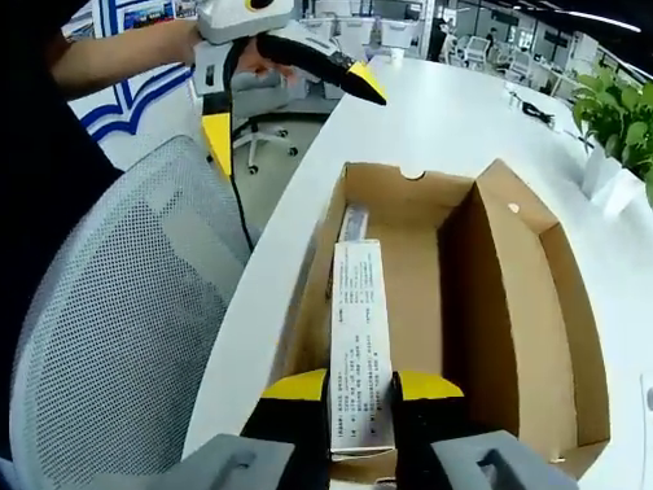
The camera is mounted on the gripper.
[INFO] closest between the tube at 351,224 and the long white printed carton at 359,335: the long white printed carton
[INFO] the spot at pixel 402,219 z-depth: 33.9cm
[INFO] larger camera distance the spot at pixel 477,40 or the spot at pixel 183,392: the spot at pixel 477,40
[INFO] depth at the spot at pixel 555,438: 11.8cm
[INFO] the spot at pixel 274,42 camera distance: 20.1cm
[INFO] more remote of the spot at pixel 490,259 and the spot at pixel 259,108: the spot at pixel 259,108
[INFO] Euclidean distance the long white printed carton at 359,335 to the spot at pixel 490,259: 16.0cm
